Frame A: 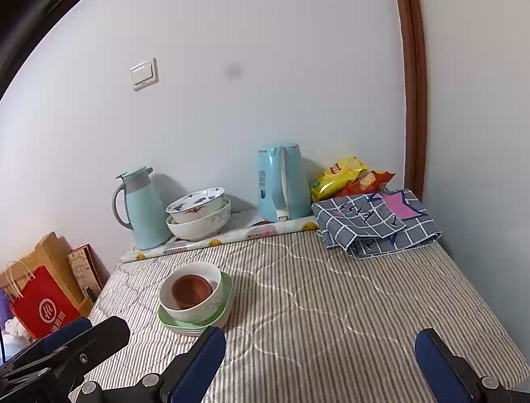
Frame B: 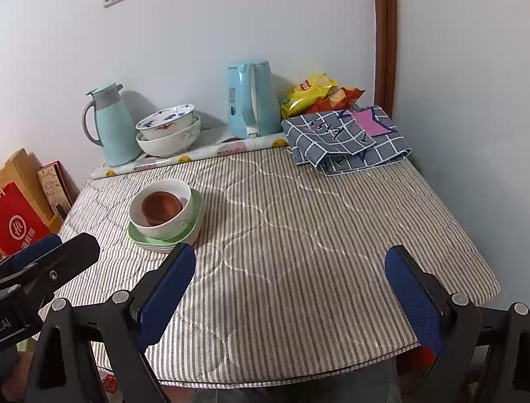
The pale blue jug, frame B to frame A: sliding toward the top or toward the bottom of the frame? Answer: toward the bottom
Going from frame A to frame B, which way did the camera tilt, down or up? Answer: down
